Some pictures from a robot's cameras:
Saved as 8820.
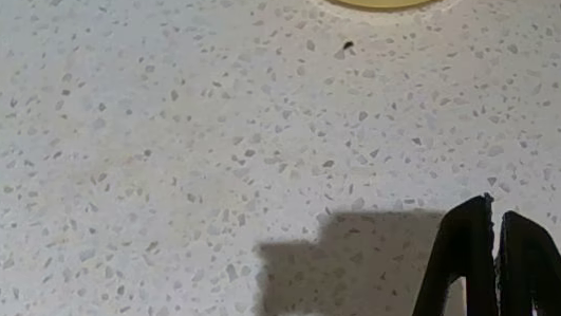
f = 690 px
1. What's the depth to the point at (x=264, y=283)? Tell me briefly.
I'd estimate 0.238 m.
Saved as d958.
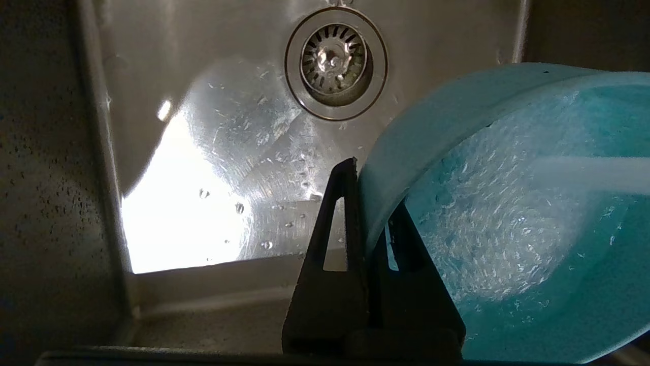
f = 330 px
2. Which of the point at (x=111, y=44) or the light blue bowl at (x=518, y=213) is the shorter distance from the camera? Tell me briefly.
The closer one is the light blue bowl at (x=518, y=213).
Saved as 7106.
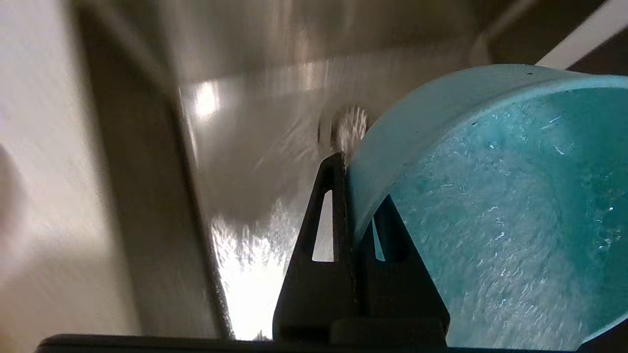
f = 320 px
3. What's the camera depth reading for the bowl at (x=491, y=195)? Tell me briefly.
0.154 m or so.
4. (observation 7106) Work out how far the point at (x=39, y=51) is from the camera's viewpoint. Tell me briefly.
That's 0.226 m.
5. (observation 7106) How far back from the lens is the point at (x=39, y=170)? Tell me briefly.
0.212 m or so.
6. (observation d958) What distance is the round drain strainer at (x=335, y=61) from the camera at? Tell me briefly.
About 0.361 m.
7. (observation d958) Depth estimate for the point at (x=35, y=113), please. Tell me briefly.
The point at (x=35, y=113) sits about 0.238 m away.
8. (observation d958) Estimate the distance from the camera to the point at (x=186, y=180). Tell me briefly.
It's 0.351 m away.
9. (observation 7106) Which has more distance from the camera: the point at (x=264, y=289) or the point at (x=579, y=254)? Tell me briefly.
The point at (x=264, y=289), I'd say.
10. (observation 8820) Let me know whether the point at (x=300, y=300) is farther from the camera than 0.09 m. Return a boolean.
true
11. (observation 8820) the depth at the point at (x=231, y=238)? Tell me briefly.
It's 0.248 m away.
